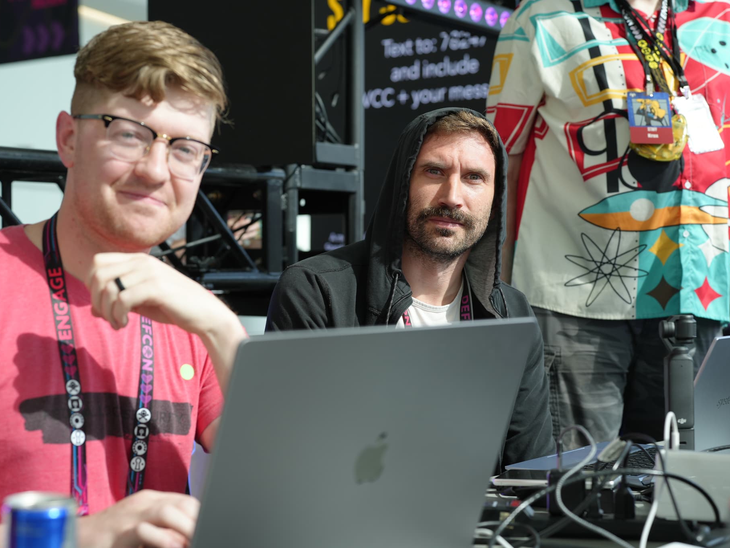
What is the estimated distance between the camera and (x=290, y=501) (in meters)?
0.75

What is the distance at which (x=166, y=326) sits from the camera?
122 centimetres

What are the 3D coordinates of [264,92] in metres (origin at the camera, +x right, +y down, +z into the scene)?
(-0.43, -0.77, 3.41)

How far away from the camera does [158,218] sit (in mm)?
1171

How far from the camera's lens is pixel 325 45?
3.91 m

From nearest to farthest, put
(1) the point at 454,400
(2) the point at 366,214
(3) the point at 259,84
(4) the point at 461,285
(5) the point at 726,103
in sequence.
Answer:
(1) the point at 454,400
(4) the point at 461,285
(5) the point at 726,103
(3) the point at 259,84
(2) the point at 366,214

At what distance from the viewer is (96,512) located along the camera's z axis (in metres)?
0.96

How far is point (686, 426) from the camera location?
144cm

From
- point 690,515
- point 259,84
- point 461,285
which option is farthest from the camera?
point 259,84

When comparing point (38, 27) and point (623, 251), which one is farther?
point (38, 27)

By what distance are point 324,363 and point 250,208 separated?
3.58 metres

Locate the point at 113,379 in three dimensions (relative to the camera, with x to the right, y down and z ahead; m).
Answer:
(-0.35, 0.15, 1.13)

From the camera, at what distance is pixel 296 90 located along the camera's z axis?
3360 mm

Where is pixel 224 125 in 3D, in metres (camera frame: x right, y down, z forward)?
(-0.61, -0.64, 3.48)

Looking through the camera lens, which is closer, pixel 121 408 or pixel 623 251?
pixel 121 408

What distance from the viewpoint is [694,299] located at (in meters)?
2.24

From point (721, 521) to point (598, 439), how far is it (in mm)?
1164

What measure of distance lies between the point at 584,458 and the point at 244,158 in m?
2.40

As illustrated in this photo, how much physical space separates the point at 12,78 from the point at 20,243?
11.2 ft

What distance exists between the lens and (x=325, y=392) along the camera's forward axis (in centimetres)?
72

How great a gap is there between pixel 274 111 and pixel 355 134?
0.59 metres

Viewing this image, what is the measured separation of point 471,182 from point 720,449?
0.81 metres

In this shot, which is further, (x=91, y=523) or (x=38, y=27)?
(x=38, y=27)
